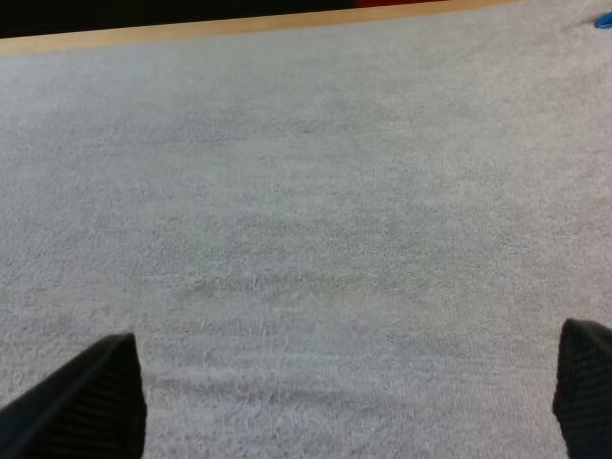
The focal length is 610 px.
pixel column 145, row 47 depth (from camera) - 29 inches
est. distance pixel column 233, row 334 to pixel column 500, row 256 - 7 inches
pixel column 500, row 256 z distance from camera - 16 inches
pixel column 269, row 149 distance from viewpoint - 22 inches
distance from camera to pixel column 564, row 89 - 21 inches
